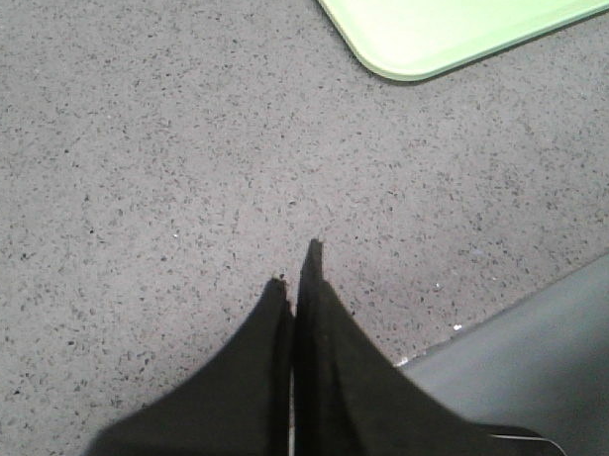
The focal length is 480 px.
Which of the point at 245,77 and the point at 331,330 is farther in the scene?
the point at 245,77

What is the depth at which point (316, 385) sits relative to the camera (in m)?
0.085

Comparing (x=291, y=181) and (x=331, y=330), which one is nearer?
(x=331, y=330)

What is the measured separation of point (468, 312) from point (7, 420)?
0.214m

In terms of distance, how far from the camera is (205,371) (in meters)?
0.079

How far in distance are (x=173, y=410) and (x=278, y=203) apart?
19.8cm

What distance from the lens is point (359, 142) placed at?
0.921 ft

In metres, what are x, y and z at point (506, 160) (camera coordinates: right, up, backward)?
(0.117, 0.039, -0.281)

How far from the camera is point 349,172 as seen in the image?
272 mm

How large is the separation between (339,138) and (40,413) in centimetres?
20.0

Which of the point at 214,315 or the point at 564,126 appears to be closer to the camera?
the point at 214,315

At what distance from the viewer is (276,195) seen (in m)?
0.264

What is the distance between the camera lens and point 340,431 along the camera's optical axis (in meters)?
0.068

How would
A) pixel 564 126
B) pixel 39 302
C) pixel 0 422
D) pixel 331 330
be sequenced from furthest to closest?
pixel 564 126 > pixel 39 302 > pixel 0 422 > pixel 331 330

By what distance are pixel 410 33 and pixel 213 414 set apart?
0.304 meters

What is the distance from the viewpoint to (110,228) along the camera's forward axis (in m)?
0.251

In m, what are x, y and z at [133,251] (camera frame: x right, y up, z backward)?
(-0.086, -0.012, -0.247)

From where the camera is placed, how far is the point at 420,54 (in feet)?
1.013

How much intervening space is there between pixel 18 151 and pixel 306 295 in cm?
22.3

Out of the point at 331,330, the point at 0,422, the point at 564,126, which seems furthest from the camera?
the point at 564,126

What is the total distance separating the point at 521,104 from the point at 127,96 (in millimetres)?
239

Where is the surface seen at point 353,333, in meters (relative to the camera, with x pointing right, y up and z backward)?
(0.009, -0.020, -0.092)

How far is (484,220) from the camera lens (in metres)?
0.264
